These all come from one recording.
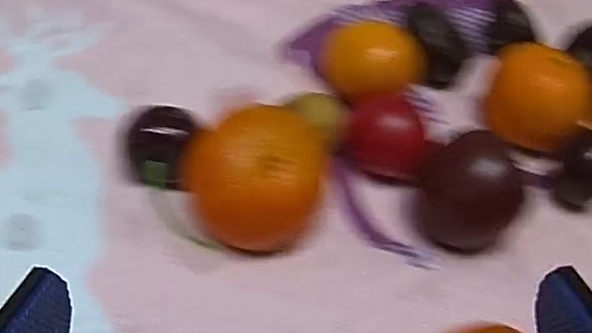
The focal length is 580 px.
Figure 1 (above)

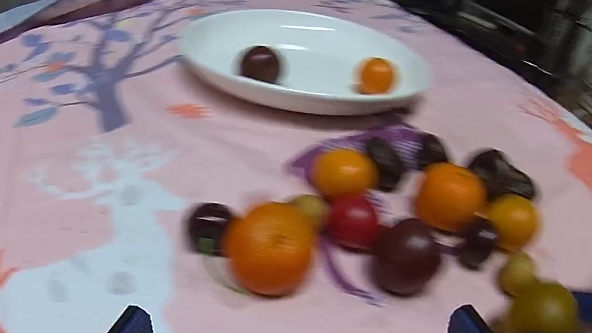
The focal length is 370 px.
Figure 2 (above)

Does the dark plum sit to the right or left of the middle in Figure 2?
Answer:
left
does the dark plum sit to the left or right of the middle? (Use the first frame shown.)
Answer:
left
